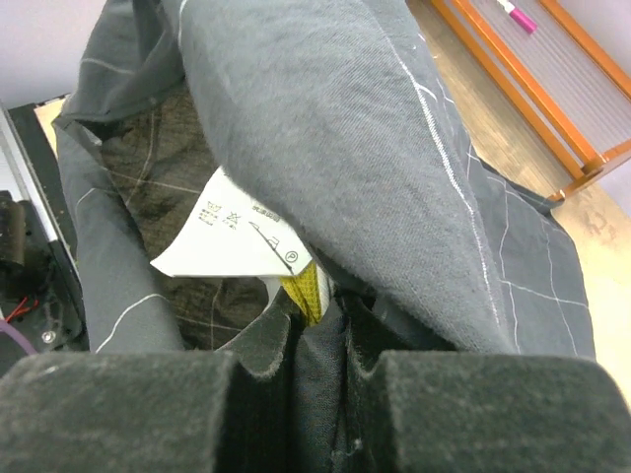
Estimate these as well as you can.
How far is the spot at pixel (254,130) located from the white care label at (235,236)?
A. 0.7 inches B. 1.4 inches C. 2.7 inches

B

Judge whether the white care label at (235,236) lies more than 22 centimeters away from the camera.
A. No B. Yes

A

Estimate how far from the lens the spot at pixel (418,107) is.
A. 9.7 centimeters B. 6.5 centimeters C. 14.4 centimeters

A

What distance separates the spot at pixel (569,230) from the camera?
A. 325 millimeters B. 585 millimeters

B

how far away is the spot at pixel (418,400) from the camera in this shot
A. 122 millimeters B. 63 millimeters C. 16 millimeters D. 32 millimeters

D

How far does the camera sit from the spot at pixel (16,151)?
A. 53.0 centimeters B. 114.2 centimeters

A

